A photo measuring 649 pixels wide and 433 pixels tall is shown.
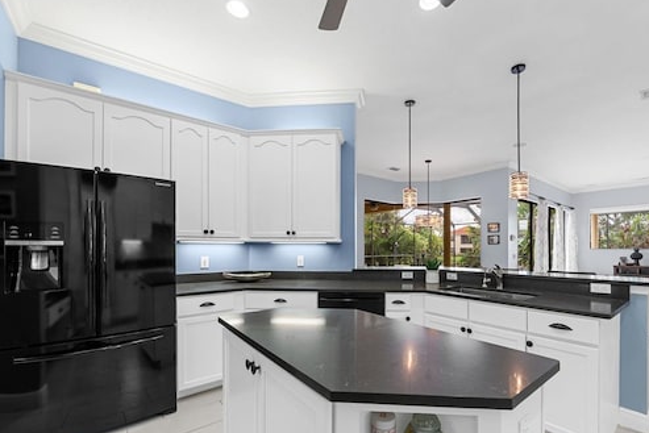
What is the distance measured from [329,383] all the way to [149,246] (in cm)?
212

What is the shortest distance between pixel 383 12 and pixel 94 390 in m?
3.21

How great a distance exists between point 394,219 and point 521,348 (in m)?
5.66

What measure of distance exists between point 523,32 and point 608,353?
236 cm

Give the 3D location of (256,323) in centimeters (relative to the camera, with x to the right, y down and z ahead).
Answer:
(-32, 52, 161)

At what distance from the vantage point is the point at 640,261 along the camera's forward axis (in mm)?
6947

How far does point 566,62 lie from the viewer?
2.82 m

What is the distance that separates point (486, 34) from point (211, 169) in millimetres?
2632

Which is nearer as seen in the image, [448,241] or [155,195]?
[155,195]

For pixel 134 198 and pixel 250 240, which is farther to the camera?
pixel 250 240

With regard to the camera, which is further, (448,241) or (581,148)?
(448,241)

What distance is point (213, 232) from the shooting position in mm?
3320

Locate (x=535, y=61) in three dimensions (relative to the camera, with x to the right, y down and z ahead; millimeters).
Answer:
(1863, -1359, 2838)

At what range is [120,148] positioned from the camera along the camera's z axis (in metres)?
2.88

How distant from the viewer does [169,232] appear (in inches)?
105

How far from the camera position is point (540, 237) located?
22.7 feet

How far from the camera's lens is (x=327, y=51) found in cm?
294

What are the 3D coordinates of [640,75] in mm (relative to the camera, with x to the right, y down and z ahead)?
(2989, -1327, 2932)

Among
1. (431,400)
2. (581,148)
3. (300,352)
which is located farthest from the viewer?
(581,148)

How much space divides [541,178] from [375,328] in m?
7.24

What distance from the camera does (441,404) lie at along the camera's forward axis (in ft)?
2.50

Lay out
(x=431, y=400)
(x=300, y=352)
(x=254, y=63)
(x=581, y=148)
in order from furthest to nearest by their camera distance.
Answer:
(x=581, y=148), (x=254, y=63), (x=300, y=352), (x=431, y=400)

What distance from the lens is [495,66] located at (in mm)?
2968
